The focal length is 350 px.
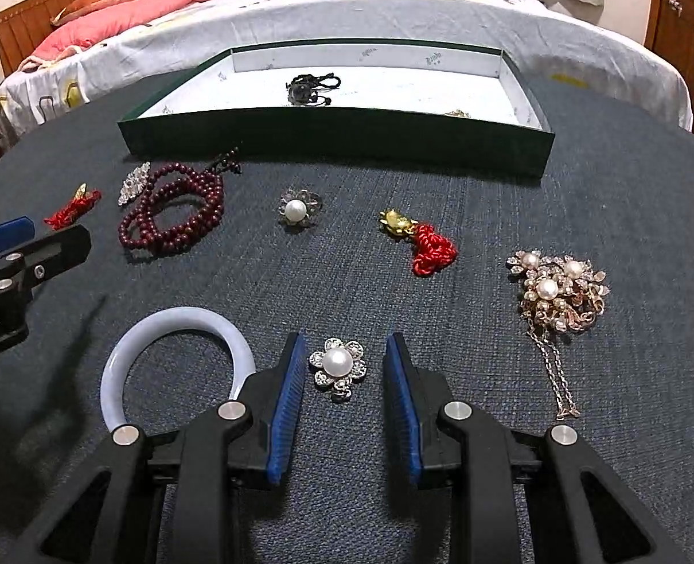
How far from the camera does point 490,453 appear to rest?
0.065 m

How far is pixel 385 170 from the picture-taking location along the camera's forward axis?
0.695ft

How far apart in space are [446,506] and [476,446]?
46 mm

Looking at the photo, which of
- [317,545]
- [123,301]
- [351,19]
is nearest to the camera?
[317,545]

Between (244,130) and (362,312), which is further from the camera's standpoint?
(244,130)

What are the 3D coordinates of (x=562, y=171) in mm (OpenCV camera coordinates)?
(153, -76, 208)

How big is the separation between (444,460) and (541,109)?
0.231 m

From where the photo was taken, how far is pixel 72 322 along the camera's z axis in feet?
0.488

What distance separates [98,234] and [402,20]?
0.513m

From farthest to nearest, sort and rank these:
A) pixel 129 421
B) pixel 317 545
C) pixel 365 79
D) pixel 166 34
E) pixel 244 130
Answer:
pixel 166 34
pixel 365 79
pixel 244 130
pixel 129 421
pixel 317 545

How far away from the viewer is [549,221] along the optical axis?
0.175m

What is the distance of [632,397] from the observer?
0.106m

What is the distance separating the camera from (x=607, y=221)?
17.4 centimetres

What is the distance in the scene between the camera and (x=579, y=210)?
18.1 cm

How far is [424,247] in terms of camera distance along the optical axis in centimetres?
15.8

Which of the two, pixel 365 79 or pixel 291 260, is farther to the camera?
pixel 365 79

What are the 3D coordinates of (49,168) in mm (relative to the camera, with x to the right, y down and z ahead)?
(-347, -123, 287)

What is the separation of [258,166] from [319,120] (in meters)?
0.053

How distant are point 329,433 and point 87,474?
8.0 cm

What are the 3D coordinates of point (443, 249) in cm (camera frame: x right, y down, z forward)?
(4.4, -1.5, 15.6)

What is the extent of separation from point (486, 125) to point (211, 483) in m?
0.205

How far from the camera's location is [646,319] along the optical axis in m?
0.128

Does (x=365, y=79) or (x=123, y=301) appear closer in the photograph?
(x=123, y=301)
